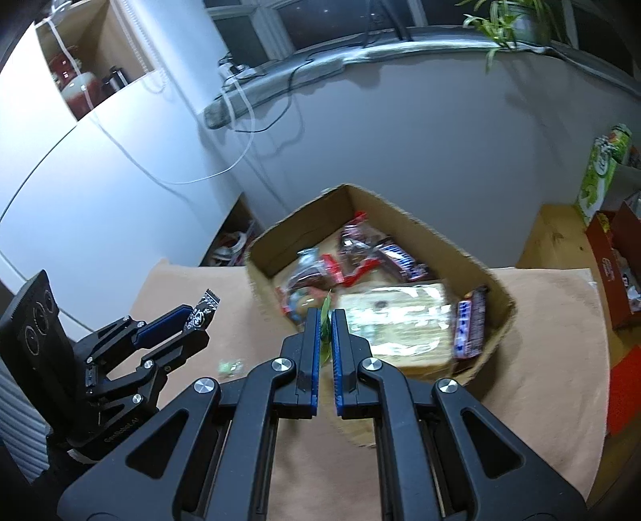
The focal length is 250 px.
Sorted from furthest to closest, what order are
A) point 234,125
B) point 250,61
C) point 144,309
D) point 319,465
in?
point 250,61, point 234,125, point 144,309, point 319,465

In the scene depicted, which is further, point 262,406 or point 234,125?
point 234,125

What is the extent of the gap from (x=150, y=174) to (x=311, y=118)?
1.382ft

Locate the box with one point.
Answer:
(497, 333)

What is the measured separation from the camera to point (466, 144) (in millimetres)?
469

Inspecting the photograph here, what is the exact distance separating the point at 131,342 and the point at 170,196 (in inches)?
20.07

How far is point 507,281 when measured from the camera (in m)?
0.217

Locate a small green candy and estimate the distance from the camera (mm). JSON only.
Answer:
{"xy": [230, 367], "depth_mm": 271}

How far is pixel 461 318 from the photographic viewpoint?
0.187 m

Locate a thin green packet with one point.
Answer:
(327, 311)

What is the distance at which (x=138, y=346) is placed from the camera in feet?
0.486

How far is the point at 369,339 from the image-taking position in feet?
0.659

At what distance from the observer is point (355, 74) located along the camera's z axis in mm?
422

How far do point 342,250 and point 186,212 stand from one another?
0.516m

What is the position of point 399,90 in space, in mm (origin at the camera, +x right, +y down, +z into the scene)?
(164, -346, 426)

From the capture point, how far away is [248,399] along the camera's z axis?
62 millimetres

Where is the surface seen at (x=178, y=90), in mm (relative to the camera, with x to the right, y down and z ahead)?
(-410, -464, 501)

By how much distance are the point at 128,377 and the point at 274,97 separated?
60.5 centimetres

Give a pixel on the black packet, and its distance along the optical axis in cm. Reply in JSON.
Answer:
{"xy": [204, 307], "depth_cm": 16.7}

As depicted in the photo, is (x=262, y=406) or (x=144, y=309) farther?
(x=144, y=309)

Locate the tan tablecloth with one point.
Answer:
[553, 341]

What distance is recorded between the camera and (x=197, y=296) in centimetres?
36.9
